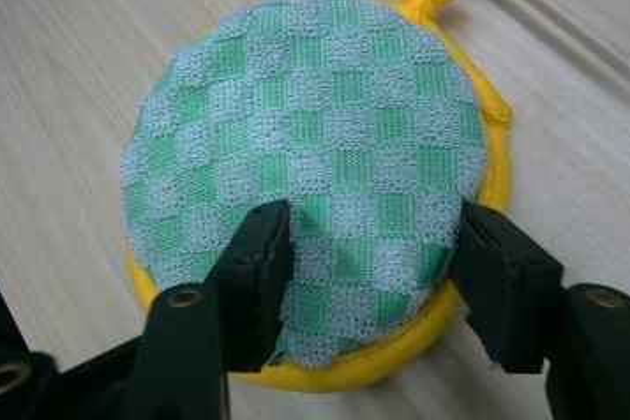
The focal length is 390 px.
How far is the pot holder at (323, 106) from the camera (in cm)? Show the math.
Real size ≈ 10.7 cm
Edge pixels: (124, 194), (507, 194)
Size in pixels = 507 − 124 = 383 px
Depth = focal length × real size ÷ size in pixels = 390 × 10.7 ÷ 383 = 10.9 cm
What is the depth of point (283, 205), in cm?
8.7
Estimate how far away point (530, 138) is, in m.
0.122
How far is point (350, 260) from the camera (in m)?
0.086
